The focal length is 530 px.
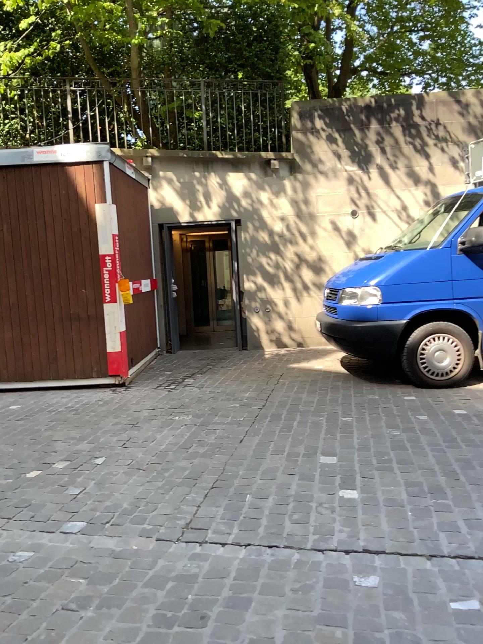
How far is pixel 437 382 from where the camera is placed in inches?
194

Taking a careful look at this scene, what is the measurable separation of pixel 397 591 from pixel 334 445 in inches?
62.1

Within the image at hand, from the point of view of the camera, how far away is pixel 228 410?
444 cm

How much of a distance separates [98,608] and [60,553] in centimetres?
52

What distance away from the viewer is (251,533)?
7.86 ft

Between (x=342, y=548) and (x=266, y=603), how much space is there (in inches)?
19.7

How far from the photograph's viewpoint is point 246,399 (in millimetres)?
4723

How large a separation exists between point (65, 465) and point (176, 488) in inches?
33.9

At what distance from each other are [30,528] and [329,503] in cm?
146

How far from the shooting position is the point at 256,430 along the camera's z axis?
389 centimetres

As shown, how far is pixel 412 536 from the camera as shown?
7.60 ft

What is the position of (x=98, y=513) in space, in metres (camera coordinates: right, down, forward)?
(-0.73, 0.97, 2.68)

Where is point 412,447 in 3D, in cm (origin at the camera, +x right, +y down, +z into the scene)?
(107, 80, 336)

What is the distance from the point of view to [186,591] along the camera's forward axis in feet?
6.40

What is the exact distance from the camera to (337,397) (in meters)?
4.66

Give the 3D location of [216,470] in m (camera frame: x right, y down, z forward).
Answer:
(-0.15, 0.89, 3.16)

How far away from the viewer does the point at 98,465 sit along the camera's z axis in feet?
10.9
